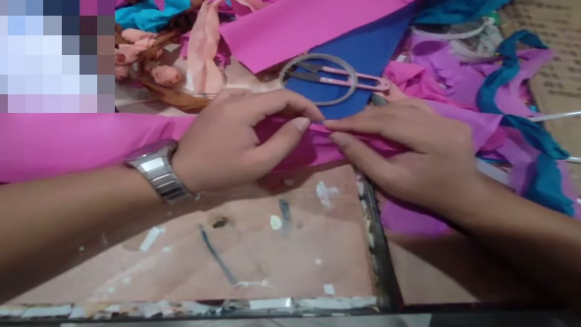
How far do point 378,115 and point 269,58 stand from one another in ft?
0.534

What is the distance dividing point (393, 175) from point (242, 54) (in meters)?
0.228

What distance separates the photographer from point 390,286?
29.4cm

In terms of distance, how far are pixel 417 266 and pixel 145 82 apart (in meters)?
0.355

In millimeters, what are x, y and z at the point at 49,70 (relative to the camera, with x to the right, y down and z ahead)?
(-196, -100, 216)

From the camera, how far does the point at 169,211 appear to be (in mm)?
275

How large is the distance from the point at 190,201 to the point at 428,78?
322 mm

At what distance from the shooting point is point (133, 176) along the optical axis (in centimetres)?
22.0

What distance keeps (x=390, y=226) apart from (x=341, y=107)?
0.166m

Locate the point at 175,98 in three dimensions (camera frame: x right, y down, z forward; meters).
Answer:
(-0.120, -0.090, 0.301)

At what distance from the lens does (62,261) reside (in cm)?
24.0

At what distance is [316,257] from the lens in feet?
0.949

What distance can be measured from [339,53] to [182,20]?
195mm

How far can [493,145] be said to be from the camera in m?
0.342

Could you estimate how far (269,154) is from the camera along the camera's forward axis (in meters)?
0.233

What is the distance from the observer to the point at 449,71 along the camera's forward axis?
383mm

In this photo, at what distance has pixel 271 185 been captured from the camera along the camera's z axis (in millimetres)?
306

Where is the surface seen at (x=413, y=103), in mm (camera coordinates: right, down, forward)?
(110, -73, 293)
